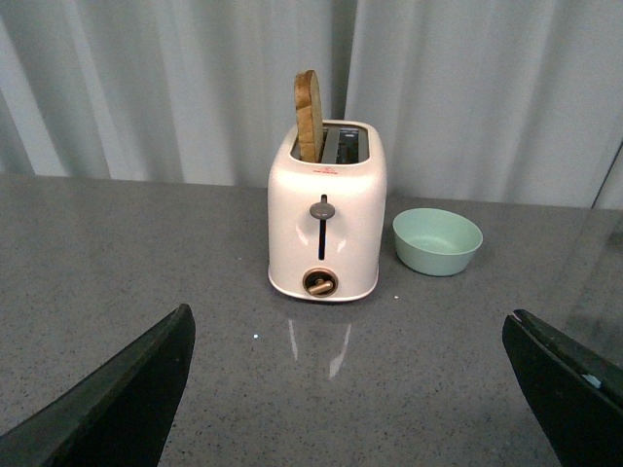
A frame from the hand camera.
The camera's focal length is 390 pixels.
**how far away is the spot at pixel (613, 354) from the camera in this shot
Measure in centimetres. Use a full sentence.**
In this image, the depth of the spot at pixel (613, 354) is roughly 40.4 cm.

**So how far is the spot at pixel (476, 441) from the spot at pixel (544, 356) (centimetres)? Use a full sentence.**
Measured in 3D, the distance from the spot at pixel (476, 441) to the spot at pixel (544, 356) is 28.8 cm.

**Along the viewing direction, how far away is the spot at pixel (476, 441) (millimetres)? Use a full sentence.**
From where the picture was taken, the spot at pixel (476, 441) is about 320 mm away.

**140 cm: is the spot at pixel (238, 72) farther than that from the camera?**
No.

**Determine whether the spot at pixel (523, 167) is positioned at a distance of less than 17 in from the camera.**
No.

